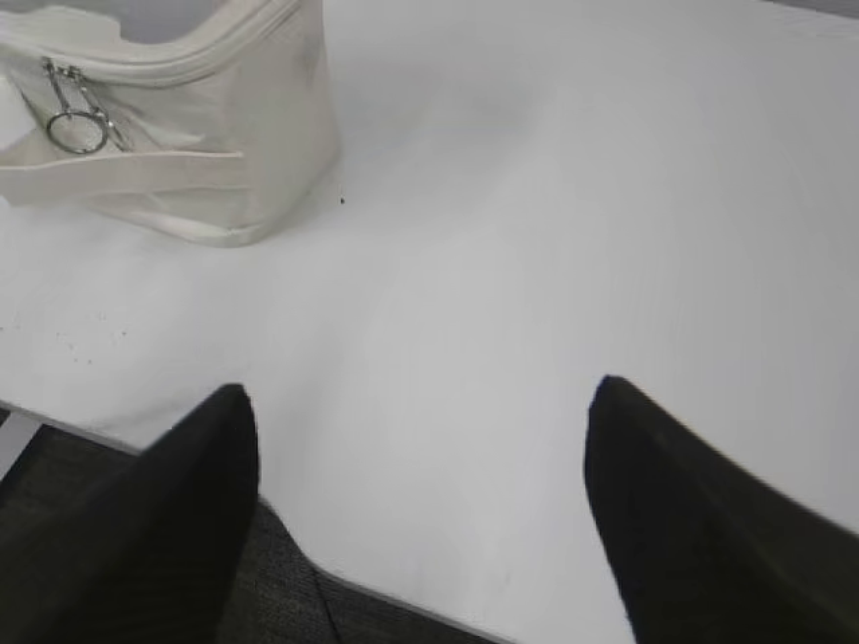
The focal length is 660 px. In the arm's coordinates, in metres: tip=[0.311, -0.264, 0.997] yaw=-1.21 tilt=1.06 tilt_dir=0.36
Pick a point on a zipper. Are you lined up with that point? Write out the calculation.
Zipper: pixel (207, 61)
Going straight down, the gripper lands at: (422, 641)
Gap right in the picture ≈ -0.102 m
Gap up in the picture ≈ 0.237 m
Picture right, in the arm's axes = (cos(yaw), sin(yaw)) = (cos(-1.21), sin(-1.21)) = (0.353, -0.936)
Picture up, in the arm's axes = (-sin(yaw), cos(yaw)) = (0.936, 0.353)
Move = gap right × picture right + gap up × picture up = -0.102 × (0.353, -0.936) + 0.237 × (0.936, 0.353) = (0.186, 0.179) m
Goal = tip + move = (0.311, -0.264) + (0.186, 0.179) = (0.497, -0.085) m
Distance to move = √(0.186² + 0.179²) = 0.258 m
Lined up (within 0.02 m)? 0.258 ≥ 0.02, so no
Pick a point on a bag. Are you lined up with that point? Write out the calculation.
Bag: pixel (180, 117)
Going straight down, the gripper lands at: (422, 641)
Gap right in the picture ≈ -0.123 m
Gap up in the picture ≈ 0.232 m
Picture right, in the arm's axes = (cos(yaw), sin(yaw)) = (cos(-1.21), sin(-1.21)) = (0.353, -0.936)
Picture up, in the arm's axes = (-sin(yaw), cos(yaw)) = (0.936, 0.353)
Move = gap right × picture right + gap up × picture up = -0.123 × (0.353, -0.936) + 0.232 × (0.936, 0.353) = (0.174, 0.197) m
Goal = tip + move = (0.311, -0.264) + (0.174, 0.197) = (0.485, -0.067) m
Distance to move = √(0.174² + 0.197²) = 0.263 m
Lined up (within 0.02 m)? 0.263 ≥ 0.02, so no
